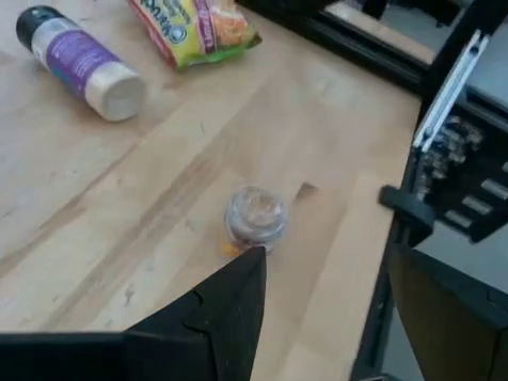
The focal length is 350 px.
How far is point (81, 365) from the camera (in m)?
0.036
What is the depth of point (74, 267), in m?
0.220
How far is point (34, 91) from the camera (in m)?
0.294
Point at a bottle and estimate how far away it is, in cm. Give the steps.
Location: (94, 74)
Opposite edges: (63, 82), (96, 41)
Apparent size = √((96 − 63)² + (82 − 41)²) = 53 px
Actual size ≈ 4.3 cm
Depth = focal length × actual size / apparent size = 350 × 4.3 / 53 = 28.4 cm
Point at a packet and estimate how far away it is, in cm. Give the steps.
Location: (201, 31)
Opposite edges: (149, 34), (257, 34)
Apparent size = 257 − 149 = 108 px
Actual size ≈ 11.6 cm
Depth = focal length × actual size / apparent size = 350 × 11.6 / 108 = 37.6 cm
